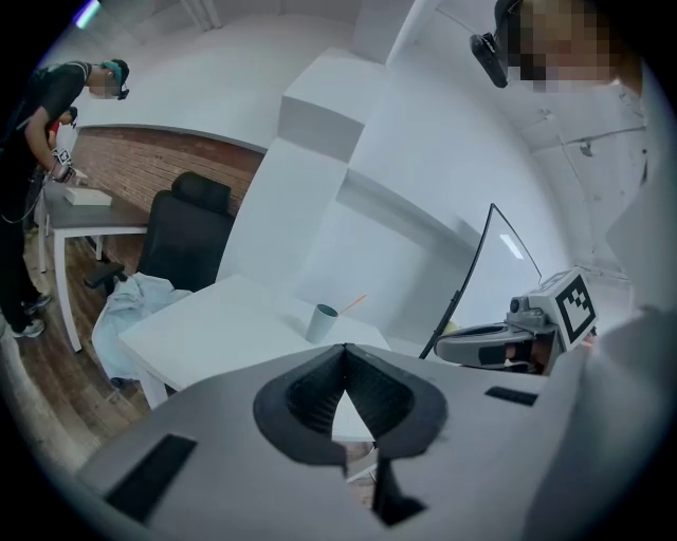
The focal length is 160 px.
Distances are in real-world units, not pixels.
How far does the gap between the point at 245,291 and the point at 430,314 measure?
1229mm

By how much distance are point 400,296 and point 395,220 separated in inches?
20.22

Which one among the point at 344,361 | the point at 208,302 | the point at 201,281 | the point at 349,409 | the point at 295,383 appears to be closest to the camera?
the point at 295,383

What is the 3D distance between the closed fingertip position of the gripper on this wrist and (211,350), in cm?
35.9

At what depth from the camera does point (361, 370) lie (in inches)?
3.45

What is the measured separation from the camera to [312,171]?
0.694 meters

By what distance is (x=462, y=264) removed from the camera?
1.084 m

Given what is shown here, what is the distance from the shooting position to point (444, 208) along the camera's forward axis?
826 millimetres

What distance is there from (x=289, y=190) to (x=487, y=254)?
112.9cm

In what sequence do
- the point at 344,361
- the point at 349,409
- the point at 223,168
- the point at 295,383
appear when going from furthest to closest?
the point at 223,168 → the point at 349,409 → the point at 344,361 → the point at 295,383

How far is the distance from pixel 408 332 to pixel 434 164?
3.835ft

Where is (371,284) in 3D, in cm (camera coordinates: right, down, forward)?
(20.7, 11.1, 101.3)

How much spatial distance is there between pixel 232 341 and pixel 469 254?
1.533 meters

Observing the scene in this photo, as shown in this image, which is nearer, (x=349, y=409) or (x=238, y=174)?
(x=349, y=409)

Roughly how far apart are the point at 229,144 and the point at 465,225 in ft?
5.286

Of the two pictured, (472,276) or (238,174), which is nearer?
(472,276)

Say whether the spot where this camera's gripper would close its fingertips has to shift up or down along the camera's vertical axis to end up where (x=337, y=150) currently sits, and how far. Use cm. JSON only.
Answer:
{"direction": "up", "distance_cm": 61.3}

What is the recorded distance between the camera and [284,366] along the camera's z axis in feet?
0.234

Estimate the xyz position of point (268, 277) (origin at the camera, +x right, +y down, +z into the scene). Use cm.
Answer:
(-35.3, 4.8, 74.8)

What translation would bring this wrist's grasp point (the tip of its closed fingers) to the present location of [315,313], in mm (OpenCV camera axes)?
(-81, 87, 367)

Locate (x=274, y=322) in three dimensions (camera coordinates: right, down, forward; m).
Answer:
(-0.219, 0.186, 0.500)

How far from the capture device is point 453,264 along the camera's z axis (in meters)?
1.072

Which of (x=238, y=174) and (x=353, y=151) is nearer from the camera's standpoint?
(x=353, y=151)

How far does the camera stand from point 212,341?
29.5cm

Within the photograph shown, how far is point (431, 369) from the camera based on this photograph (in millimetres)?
64

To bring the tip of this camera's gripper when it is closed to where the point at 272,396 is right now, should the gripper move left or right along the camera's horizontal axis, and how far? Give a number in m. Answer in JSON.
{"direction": "left", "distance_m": 0.033}

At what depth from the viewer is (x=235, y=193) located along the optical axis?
33.00 inches
